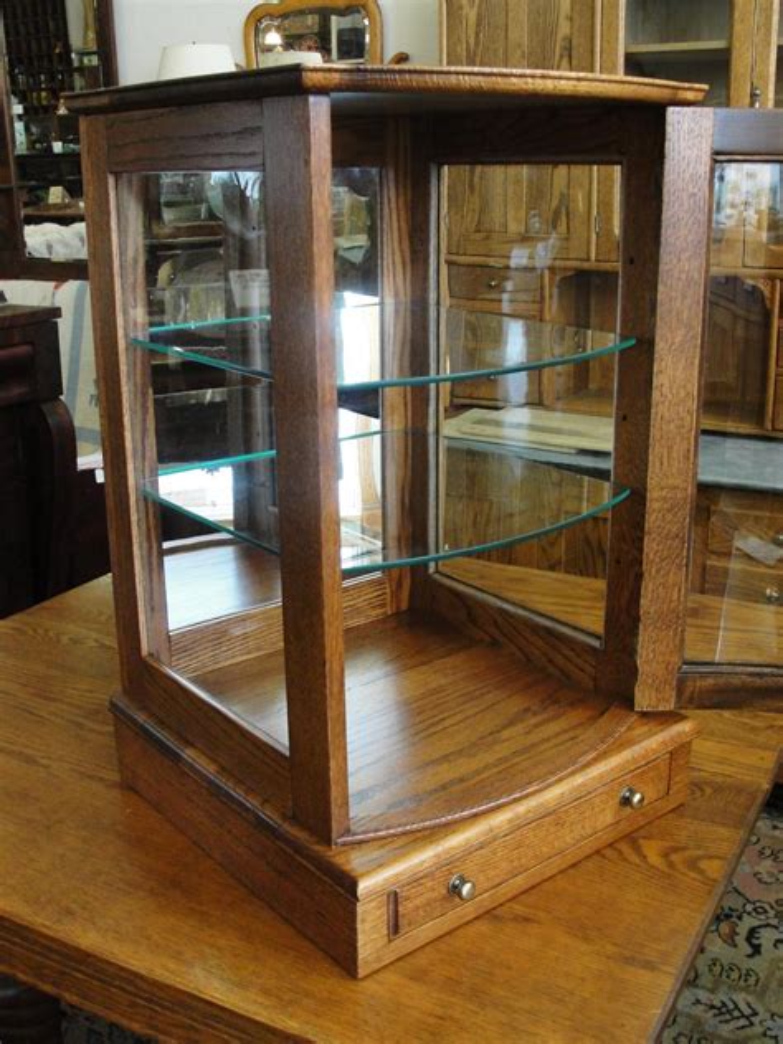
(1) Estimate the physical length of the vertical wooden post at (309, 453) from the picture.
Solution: Around 0.5m.
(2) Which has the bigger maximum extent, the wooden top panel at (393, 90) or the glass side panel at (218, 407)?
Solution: The glass side panel.
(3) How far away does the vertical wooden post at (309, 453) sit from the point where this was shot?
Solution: Around 1.3m.
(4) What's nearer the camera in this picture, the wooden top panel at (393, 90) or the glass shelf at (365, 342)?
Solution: The wooden top panel.
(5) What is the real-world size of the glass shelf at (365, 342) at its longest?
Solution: Around 0.4m.
